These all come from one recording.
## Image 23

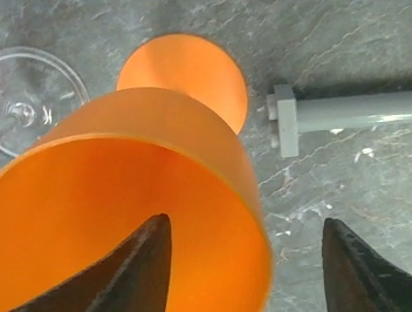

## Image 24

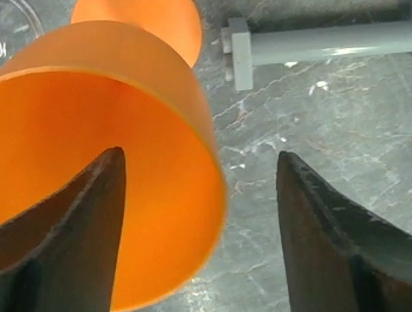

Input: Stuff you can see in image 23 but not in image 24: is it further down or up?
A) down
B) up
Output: B
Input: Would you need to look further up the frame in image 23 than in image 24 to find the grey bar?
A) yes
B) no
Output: B
